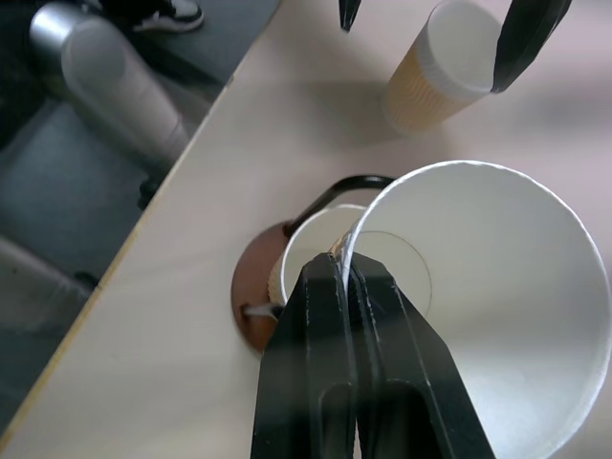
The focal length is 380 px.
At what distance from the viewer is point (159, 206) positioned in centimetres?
26.2

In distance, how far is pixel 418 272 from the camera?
15.4cm

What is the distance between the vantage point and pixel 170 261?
25.6 centimetres

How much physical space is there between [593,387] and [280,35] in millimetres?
320

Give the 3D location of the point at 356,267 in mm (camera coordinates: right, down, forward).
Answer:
(12, 8, 80)

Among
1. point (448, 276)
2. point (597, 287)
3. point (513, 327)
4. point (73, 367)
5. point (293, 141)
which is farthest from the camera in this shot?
point (293, 141)

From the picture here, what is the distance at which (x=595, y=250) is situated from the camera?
9.0 centimetres

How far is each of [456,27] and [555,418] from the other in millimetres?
259

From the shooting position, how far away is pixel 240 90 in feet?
0.98

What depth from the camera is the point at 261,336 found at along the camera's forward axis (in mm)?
249

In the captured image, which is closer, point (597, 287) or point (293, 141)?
point (597, 287)

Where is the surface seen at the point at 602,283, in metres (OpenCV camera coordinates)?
(0.073, 0.013, 0.090)

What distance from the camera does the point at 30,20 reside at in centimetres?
32.9

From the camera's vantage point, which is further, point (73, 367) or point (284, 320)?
point (73, 367)

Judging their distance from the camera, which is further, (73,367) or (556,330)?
(73,367)

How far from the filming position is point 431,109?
0.932 feet

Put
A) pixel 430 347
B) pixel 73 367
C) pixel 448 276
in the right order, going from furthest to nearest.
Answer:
pixel 73 367, pixel 448 276, pixel 430 347

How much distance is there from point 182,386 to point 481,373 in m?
0.19

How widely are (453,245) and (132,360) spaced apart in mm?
205

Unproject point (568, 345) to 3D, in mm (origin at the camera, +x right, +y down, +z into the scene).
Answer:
(69, 30, 97)

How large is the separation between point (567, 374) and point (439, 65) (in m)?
0.21

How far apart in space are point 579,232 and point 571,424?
0.04 meters

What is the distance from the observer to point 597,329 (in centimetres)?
9.1
